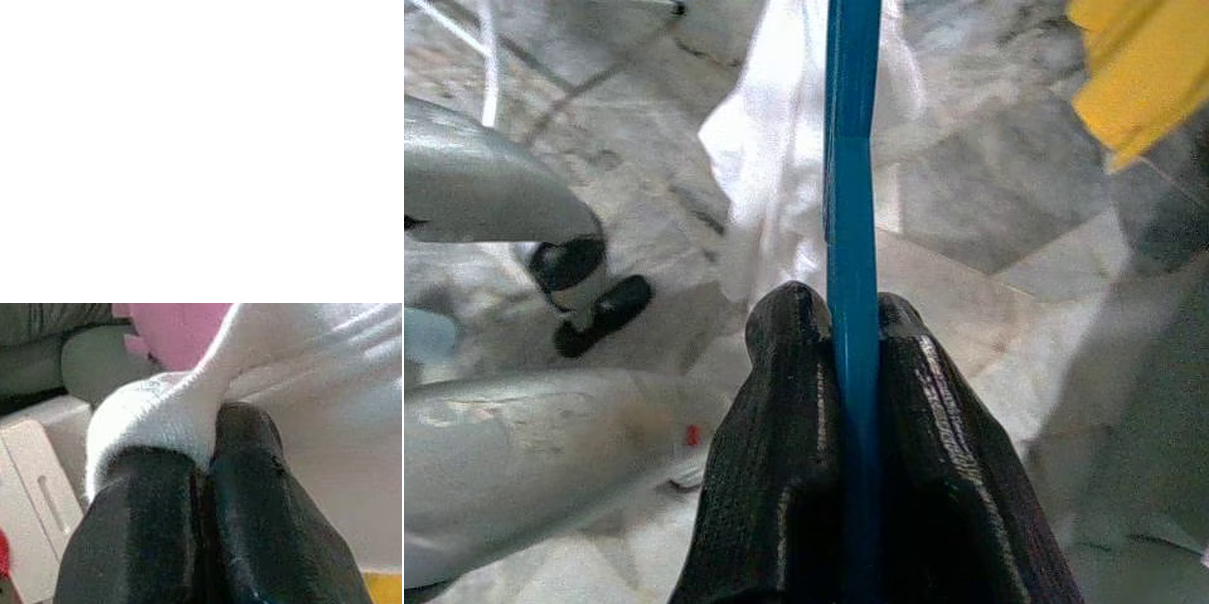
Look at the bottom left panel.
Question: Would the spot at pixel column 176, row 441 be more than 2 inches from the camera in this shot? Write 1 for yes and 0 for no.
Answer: 1

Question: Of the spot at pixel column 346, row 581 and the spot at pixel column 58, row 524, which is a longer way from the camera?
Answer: spot at pixel column 58, row 524

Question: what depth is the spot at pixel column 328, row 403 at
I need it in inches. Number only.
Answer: 4.0

